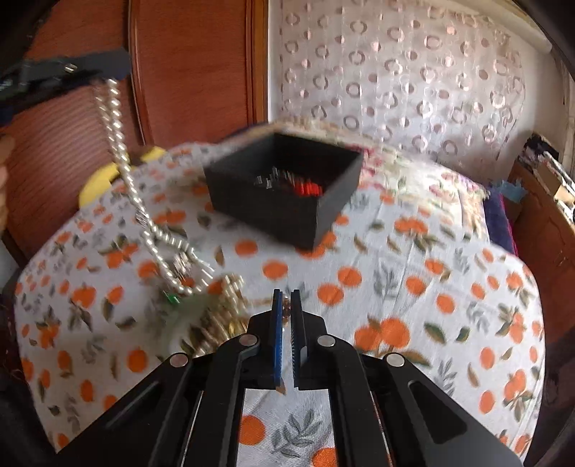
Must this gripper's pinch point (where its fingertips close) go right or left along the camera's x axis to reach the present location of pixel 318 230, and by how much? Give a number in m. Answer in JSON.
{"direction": "right", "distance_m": 0.025}

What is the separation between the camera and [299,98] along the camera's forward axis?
1872 mm

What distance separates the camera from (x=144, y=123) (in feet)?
2.190

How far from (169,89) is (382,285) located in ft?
3.415

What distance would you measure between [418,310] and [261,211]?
0.527ft

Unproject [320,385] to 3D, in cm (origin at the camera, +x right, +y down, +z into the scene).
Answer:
(1.2, 5.2, 6.8)

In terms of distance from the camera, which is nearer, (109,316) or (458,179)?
(109,316)

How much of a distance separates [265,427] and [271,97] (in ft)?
8.205

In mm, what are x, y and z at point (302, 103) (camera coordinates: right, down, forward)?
(158, -1380, 1888)

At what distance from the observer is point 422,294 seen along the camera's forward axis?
0.164 metres

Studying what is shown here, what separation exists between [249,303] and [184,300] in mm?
54

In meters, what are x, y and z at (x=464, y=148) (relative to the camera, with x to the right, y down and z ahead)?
(1.533, -0.806, 1.314)

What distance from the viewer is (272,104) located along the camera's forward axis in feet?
6.668

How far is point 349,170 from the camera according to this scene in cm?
19.4

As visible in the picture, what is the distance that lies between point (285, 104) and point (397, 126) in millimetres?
1133

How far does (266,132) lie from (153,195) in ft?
3.181

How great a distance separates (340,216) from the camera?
0.234 metres

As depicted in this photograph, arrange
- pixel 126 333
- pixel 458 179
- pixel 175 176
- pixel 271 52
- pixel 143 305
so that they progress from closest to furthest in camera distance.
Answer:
pixel 126 333 → pixel 143 305 → pixel 175 176 → pixel 458 179 → pixel 271 52

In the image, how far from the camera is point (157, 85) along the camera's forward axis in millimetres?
626

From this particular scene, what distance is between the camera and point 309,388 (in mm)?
68

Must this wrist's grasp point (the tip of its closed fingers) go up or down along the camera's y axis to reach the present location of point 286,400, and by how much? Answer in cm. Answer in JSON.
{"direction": "down", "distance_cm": 6.2}

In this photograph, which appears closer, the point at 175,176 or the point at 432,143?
the point at 175,176

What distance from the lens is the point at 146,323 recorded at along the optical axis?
14.4 cm

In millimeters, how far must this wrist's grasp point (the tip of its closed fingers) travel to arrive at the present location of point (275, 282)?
49

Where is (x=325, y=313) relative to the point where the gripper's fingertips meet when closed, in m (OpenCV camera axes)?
(0.027, 0.016, 0.027)

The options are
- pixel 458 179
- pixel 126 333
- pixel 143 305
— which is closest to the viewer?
pixel 126 333
